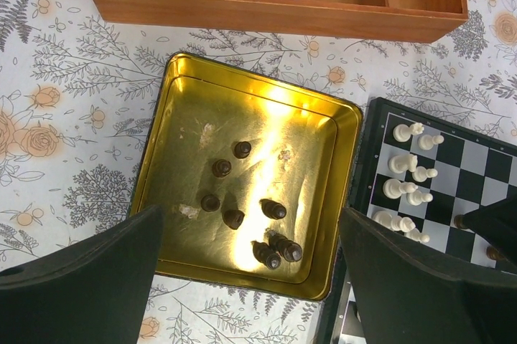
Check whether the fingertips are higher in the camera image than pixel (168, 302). yes
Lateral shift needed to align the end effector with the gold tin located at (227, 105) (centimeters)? left 2.6 centimeters
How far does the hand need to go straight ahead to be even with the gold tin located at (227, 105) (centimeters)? 15.5 centimeters
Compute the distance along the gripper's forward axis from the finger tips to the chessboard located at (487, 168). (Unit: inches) 5.4 inches
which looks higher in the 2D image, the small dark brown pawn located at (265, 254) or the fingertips the fingertips
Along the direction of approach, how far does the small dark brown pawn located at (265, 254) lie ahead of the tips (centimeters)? 3.6 centimeters
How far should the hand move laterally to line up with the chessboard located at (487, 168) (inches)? right 9.9 inches
